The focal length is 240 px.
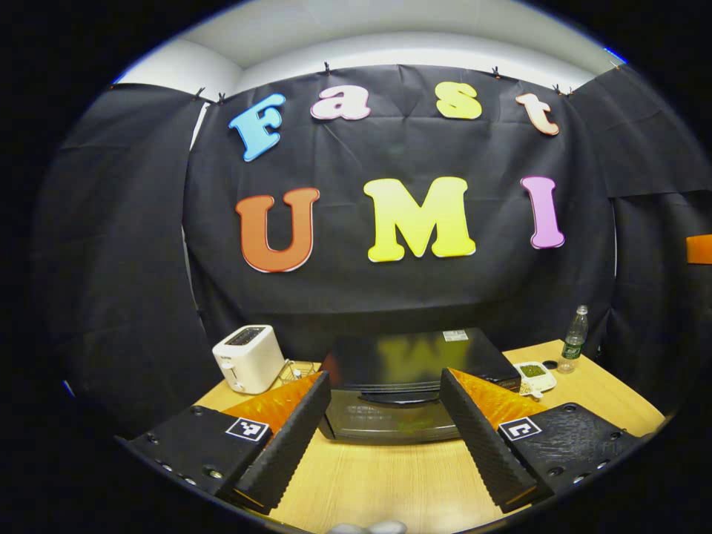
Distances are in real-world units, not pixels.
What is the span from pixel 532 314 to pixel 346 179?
0.769 meters

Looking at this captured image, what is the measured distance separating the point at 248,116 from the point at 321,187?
0.538 meters

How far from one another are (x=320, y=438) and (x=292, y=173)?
0.800 m

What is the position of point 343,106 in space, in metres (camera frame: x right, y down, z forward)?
(-0.068, -0.630, 0.643)

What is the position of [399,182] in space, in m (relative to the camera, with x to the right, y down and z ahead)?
(0.120, -0.282, 0.646)

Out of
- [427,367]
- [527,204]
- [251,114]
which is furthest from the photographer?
[251,114]

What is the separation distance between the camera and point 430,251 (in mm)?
644

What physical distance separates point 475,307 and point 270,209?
2.361 feet

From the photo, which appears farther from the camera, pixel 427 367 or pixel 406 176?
pixel 406 176

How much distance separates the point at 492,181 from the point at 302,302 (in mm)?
728

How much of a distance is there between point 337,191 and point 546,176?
70.5 cm

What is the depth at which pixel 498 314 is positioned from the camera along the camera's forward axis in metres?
0.617

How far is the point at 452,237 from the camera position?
0.634 m

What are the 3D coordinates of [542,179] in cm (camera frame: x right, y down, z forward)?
(60.1, -34.5, 55.0)

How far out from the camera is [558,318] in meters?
0.580

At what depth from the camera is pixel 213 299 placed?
75.9 cm

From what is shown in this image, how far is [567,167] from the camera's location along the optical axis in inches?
20.22

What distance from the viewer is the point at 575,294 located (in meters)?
0.557

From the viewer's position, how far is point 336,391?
27.9cm

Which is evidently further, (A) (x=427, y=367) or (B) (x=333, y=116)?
(B) (x=333, y=116)

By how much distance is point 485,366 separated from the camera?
27.5cm

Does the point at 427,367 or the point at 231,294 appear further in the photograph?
the point at 231,294

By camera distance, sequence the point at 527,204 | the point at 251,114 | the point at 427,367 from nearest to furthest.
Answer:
the point at 427,367
the point at 527,204
the point at 251,114
